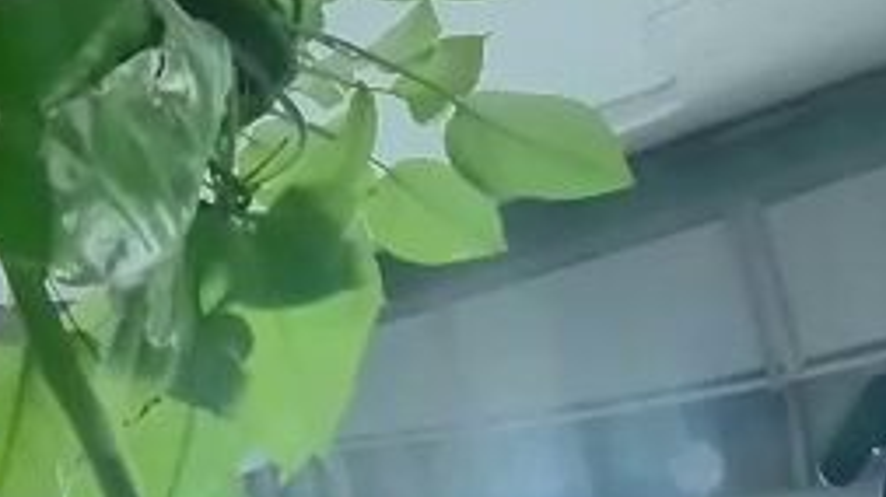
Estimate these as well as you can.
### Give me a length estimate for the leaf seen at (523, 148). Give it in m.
0.146 m

